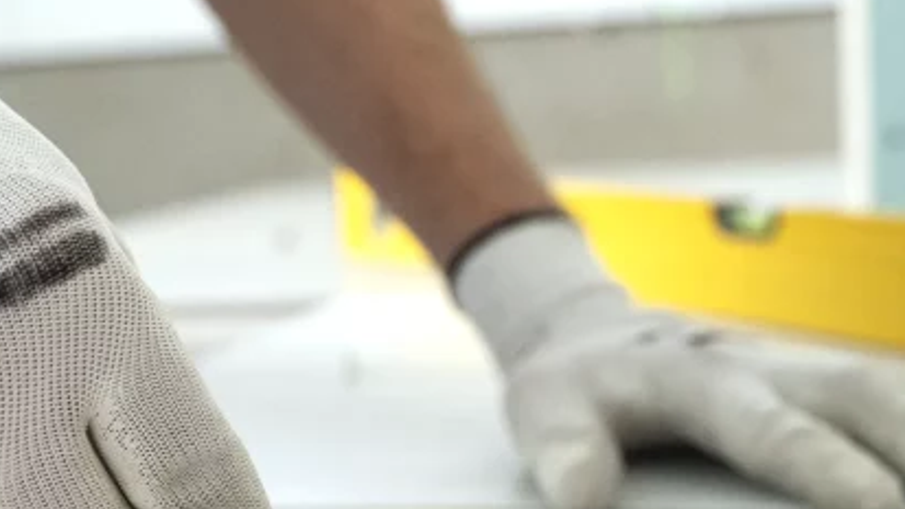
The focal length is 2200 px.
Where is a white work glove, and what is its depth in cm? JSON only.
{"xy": [708, 391], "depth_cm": 70.4}
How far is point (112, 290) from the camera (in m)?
0.57
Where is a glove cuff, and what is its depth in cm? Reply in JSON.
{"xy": [533, 286], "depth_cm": 78.4}
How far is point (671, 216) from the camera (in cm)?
102.7
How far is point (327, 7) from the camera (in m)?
0.79
